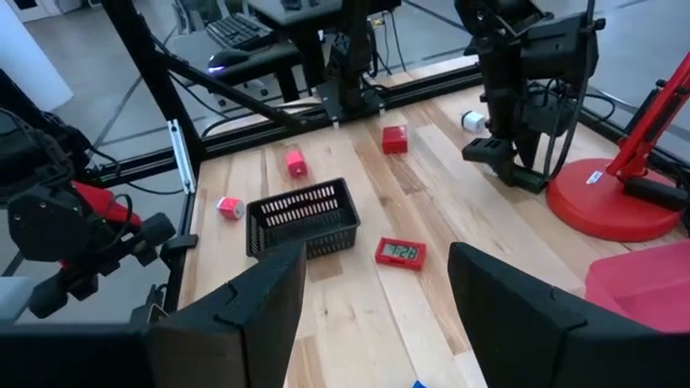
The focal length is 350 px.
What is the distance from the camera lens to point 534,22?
43.5cm

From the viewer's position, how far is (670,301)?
36.7 cm

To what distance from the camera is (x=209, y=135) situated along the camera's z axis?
0.833 meters

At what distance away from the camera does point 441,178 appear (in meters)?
0.586

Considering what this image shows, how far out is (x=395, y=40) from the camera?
382.8 cm

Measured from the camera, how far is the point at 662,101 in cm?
38.6

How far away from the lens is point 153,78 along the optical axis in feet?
2.097

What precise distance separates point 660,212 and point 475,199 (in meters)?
0.216

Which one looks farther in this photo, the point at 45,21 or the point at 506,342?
the point at 45,21

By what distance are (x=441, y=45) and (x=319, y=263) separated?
358.9 cm

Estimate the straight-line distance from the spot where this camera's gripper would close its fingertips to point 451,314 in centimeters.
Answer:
33.2

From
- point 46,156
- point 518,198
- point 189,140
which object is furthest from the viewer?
point 189,140

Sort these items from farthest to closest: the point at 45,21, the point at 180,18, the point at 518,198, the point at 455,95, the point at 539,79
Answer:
1. the point at 45,21
2. the point at 180,18
3. the point at 455,95
4. the point at 518,198
5. the point at 539,79

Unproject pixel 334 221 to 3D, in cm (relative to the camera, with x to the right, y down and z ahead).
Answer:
(-1.6, 3.9, 54.6)

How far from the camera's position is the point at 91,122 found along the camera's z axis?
3316 mm

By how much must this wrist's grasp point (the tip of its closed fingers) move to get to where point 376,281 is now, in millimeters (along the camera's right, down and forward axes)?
(31, 92, 343)

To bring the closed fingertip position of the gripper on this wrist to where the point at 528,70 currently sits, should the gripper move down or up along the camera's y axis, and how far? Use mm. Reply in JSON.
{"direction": "up", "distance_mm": 174}

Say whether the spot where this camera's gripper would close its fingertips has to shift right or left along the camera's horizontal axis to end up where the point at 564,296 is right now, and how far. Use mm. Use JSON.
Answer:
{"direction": "right", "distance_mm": 33}

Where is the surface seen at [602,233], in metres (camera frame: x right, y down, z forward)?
(0.324, 0.047, 0.437)

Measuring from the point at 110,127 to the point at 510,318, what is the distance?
384.6cm

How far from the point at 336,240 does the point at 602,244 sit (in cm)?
33.8

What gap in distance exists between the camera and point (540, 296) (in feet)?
0.226

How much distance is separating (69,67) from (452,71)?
5.993m

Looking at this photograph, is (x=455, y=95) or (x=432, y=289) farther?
(x=455, y=95)

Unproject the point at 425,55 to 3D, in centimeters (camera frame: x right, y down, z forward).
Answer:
(78.9, -137.8, 341.5)

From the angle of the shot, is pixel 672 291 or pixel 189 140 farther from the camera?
pixel 189 140

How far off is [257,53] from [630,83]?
8.823 feet
